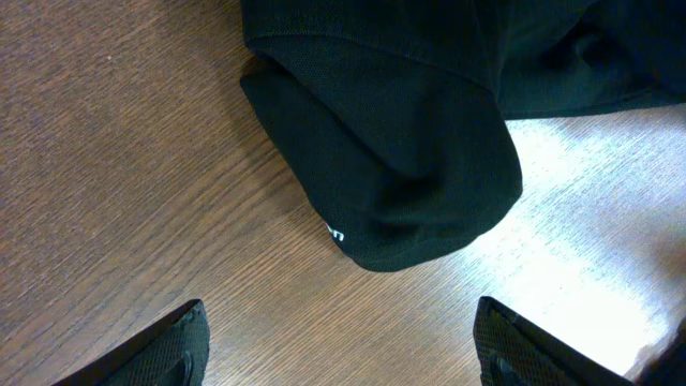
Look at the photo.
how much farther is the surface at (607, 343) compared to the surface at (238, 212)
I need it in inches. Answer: 4.0 in
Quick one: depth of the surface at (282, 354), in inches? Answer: 7.9 in
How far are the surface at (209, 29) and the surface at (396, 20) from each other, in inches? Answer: 3.4 in
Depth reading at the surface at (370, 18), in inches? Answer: 5.5 in
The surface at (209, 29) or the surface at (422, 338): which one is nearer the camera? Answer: The surface at (209, 29)
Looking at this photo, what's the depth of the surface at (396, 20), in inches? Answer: 5.6 in
